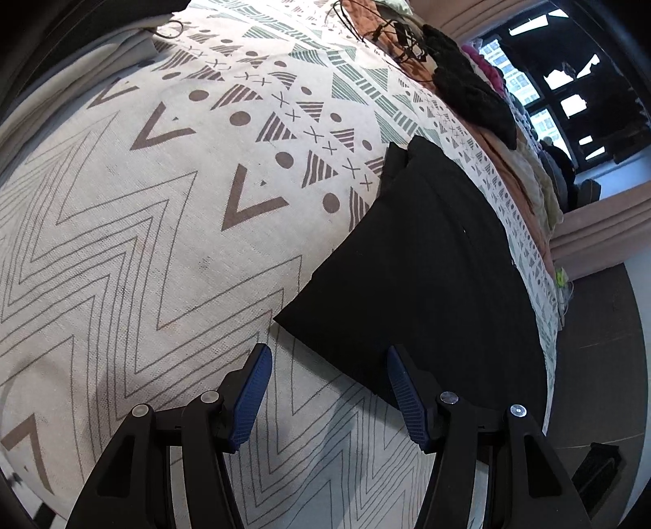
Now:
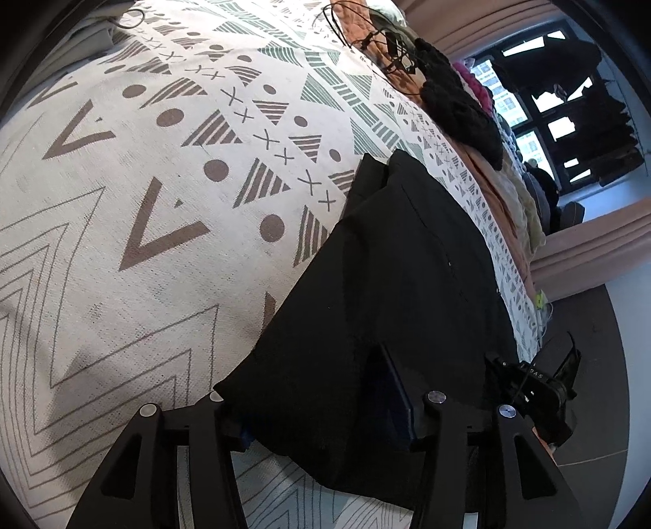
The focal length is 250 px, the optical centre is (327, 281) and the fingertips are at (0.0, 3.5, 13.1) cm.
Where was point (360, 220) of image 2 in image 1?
[394, 196]
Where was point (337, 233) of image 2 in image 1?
[375, 208]
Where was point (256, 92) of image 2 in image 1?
[297, 94]
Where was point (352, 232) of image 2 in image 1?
[389, 205]
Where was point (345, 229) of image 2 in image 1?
[381, 204]
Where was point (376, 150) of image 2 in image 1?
[398, 138]
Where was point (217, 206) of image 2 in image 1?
[290, 186]
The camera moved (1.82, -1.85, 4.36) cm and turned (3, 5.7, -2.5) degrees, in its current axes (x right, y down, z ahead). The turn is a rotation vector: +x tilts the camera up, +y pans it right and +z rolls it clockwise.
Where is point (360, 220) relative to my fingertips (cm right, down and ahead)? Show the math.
Same point in image 1: (394, 196)
Lens distortion: too large to triangulate
Depth ≈ 16.5 cm
Right of the camera = (x − centre x) × depth ÷ focal length = (360 − 327) × 16.5 ÷ 250 = 2.2 cm
Down from the camera = (y − centre y) × depth ÷ focal length = (220 − 281) × 16.5 ÷ 250 = -4.0 cm
From the fingertips = (right, down, depth) − fingertips = (2.2, -4.0, 16.5) − (0.0, 3.5, 13.1) = (2.2, -7.5, 3.4) cm
Would closing now pinch that exact spot? no
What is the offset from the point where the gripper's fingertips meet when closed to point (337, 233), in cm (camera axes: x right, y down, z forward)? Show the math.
Same point in image 1: (375, 208)
Lens distortion: too large to triangulate
Depth ≈ 15.7 cm
Right of the camera = (x − centre x) × depth ÷ focal length = (337 − 327) × 15.7 ÷ 250 = 0.6 cm
Down from the camera = (y − centre y) × depth ÷ focal length = (233 − 281) × 15.7 ÷ 250 = -3.0 cm
From the fingertips = (right, down, depth) − fingertips = (0.6, -3.0, 15.7) − (0.0, 3.5, 13.1) = (0.6, -6.5, 2.6) cm
Would closing now pinch that exact spot? no
